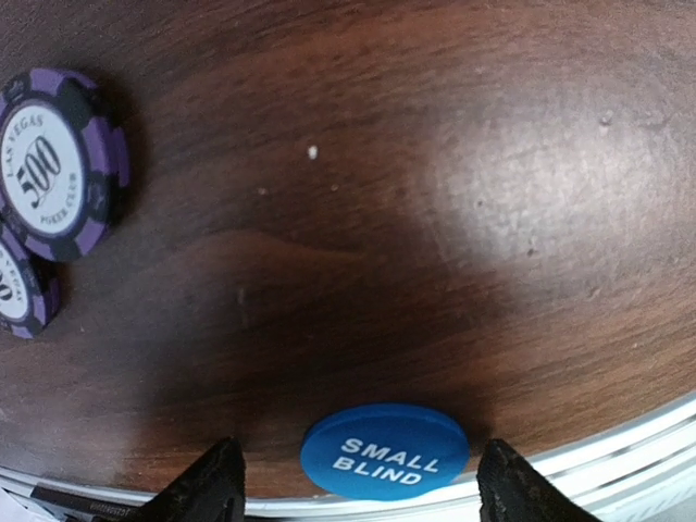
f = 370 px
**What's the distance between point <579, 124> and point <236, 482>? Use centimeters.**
About 11.6 cm apart.

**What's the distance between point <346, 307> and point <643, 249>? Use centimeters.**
About 6.5 cm apart.

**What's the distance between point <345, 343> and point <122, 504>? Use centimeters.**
About 16.5 cm apart.

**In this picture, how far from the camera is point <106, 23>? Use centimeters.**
I'd estimate 4.3 cm.

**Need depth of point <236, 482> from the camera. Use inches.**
3.4 in or so.

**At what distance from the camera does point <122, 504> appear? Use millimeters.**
It's roughly 133 mm from the lens.

